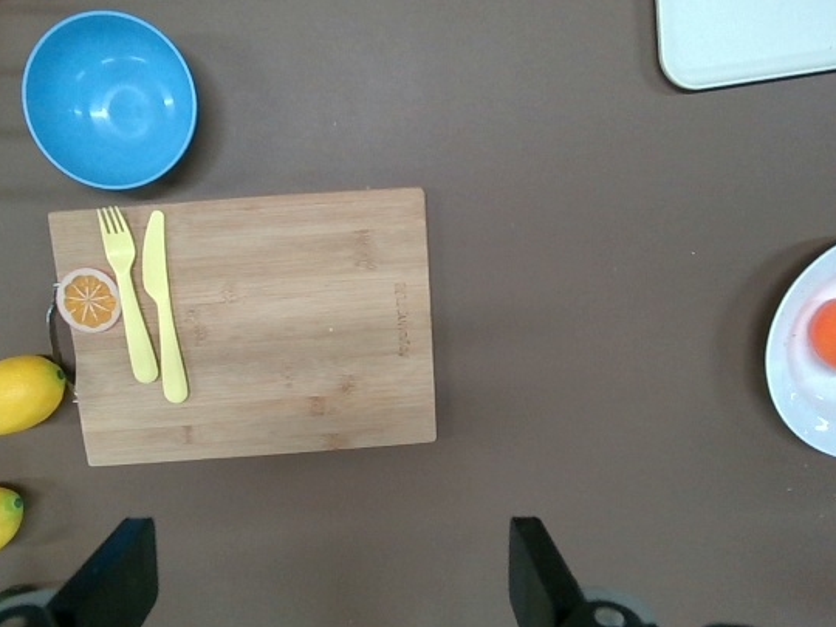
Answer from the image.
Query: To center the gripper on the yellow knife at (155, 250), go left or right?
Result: The yellow knife at (155, 250) is positioned to the gripper's left.
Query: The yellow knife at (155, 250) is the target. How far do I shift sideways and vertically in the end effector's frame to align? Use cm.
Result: To center the yellow knife at (155, 250) on the tool axis, the gripper moves 17.9 centimetres to the left and 7.8 centimetres up.
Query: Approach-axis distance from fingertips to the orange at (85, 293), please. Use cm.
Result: In the pointing direction, the distance still to close between the jaws and the orange at (85, 293) is 36.7 centimetres.
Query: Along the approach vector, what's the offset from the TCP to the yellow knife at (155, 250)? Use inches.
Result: Along the gripper's pointing direction, the yellow knife at (155, 250) lies ahead of the fingertips by 14.4 inches.
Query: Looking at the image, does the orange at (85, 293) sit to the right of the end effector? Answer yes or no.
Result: no
